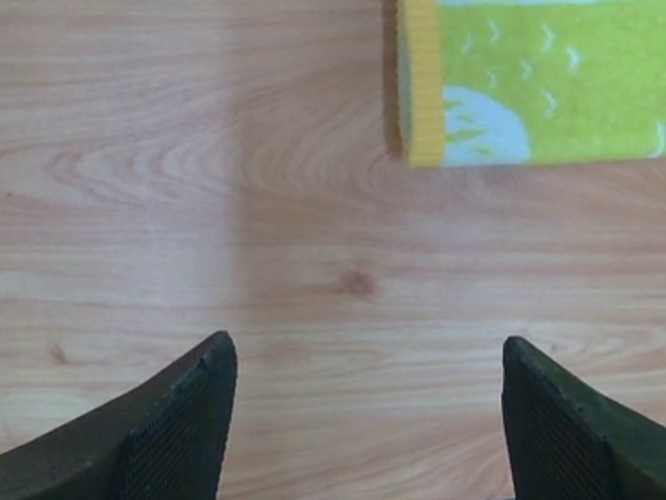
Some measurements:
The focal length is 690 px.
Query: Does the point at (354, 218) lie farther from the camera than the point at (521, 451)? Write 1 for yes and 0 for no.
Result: 1
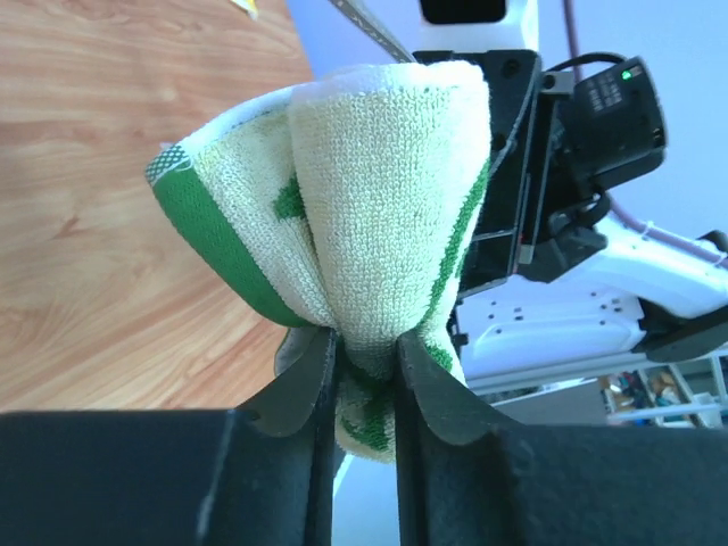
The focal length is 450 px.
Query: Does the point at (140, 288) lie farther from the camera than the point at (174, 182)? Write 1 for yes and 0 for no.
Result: 1
